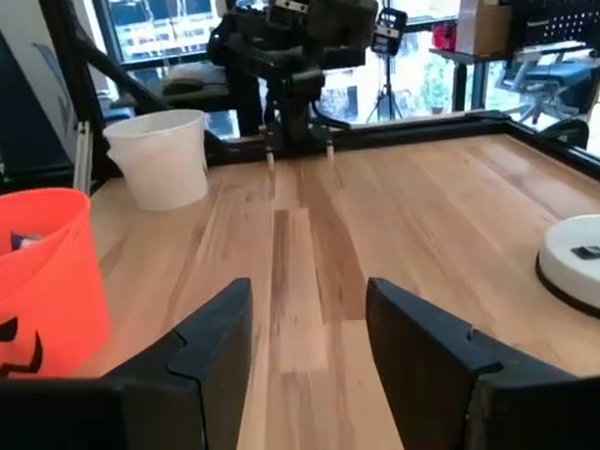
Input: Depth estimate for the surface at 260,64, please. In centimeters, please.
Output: That's 70.9 centimeters.
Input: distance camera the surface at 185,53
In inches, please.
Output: Estimated at 130.0 inches.
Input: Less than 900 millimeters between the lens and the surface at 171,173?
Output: Yes
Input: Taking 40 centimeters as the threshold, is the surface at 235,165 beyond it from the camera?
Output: Yes
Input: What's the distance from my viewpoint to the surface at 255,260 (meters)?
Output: I'd say 0.436 meters.
